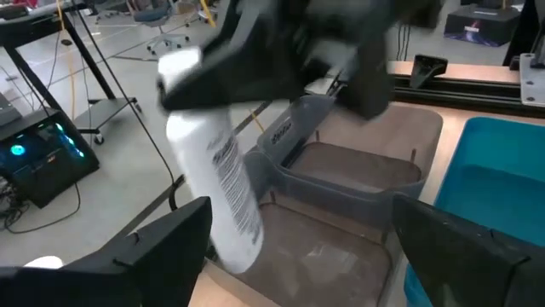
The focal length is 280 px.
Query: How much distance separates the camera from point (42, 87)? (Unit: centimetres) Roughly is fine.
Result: 206 centimetres or so.
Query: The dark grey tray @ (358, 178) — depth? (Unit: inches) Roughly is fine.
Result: Close to 15 inches.
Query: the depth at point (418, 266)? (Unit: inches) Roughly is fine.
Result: Its depth is about 4 inches.
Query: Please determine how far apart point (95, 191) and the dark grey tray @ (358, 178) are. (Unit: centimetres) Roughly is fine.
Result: It comes to 197 centimetres.
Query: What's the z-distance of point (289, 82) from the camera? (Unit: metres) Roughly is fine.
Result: Roughly 0.15 metres from the viewpoint.
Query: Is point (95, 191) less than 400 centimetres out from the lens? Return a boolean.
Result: True
